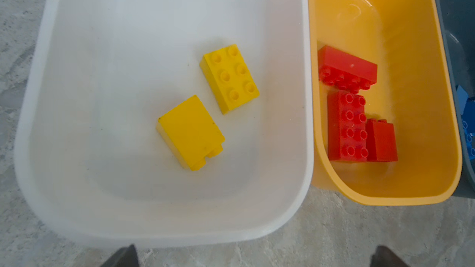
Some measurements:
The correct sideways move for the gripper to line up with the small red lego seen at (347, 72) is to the right.
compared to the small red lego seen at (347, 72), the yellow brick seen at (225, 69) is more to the left in this shot.
